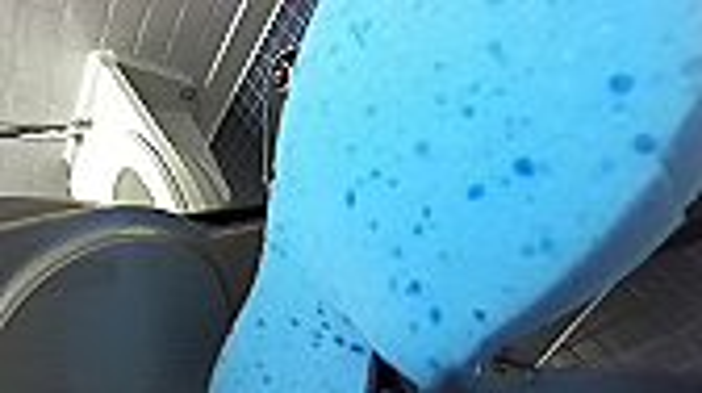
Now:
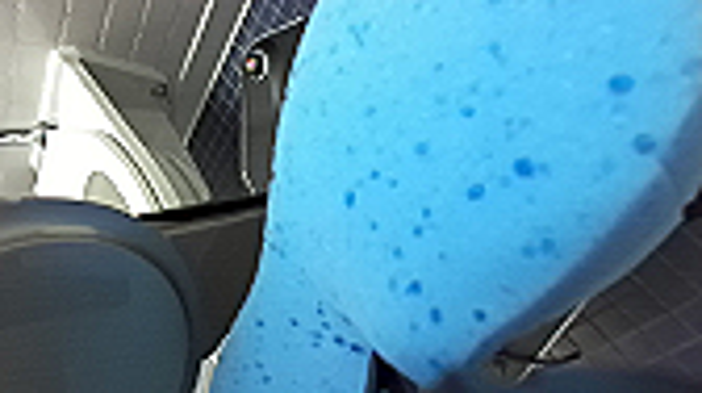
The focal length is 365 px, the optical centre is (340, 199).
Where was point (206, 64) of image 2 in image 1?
[232, 69]
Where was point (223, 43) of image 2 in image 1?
[248, 51]
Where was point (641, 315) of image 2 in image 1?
[645, 334]
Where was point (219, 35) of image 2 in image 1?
[246, 42]
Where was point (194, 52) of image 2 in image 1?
[223, 56]
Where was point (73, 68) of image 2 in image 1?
[111, 72]
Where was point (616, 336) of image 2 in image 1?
[620, 353]
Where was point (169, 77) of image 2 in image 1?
[197, 81]
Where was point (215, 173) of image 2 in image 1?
[235, 173]
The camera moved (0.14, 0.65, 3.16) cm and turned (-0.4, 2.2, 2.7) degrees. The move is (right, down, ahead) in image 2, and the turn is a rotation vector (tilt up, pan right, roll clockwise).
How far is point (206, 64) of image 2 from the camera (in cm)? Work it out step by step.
Match in image 1: (232, 69)
Lens distortion: small
With the camera's turn undone = (232, 69) rotated by (0.4, -2.2, -2.7) degrees = (210, 70)
Disparity in y = 70 - 64 = 6 px, too small to triangulate
Depth by eye ~ 105.2 cm
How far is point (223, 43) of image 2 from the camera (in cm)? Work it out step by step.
Match in image 1: (248, 51)
Lens distortion: small
With the camera's turn undone = (248, 51) rotated by (0.4, -2.2, -2.7) degrees = (226, 51)
Disparity in y = 51 - 43 = 8 px, too small to triangulate
Depth by eye ~ 104.5 cm
